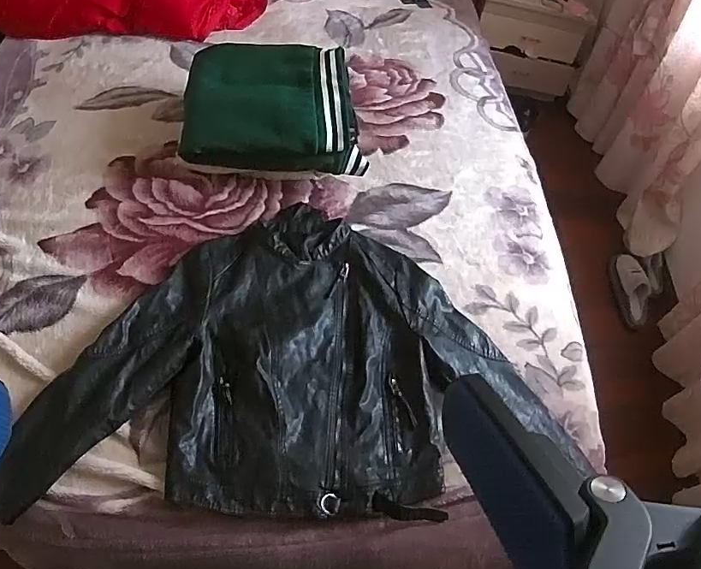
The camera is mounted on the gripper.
Input: Which is farther from the spot the photo was taken from, the nightstand or the spot at column 488, row 270?
Output: The nightstand.
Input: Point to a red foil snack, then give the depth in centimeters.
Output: Not visible.
